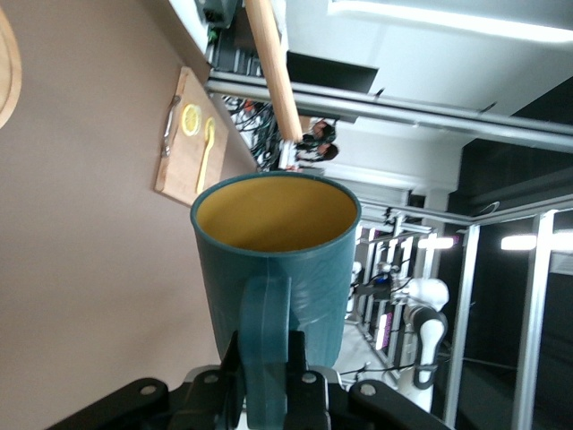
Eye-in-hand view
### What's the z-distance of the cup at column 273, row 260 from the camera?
approximately 0.128 m

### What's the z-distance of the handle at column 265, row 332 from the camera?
approximately 0.115 m

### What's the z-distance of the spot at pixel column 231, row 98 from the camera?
approximately 0.963 m

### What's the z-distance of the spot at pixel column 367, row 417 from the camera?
approximately 0.101 m

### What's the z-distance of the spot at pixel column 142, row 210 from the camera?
approximately 0.592 m

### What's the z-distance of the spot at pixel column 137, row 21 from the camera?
approximately 0.485 m

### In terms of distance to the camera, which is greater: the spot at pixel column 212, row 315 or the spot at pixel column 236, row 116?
the spot at pixel column 236, row 116

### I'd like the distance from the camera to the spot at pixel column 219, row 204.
approximately 0.175 m

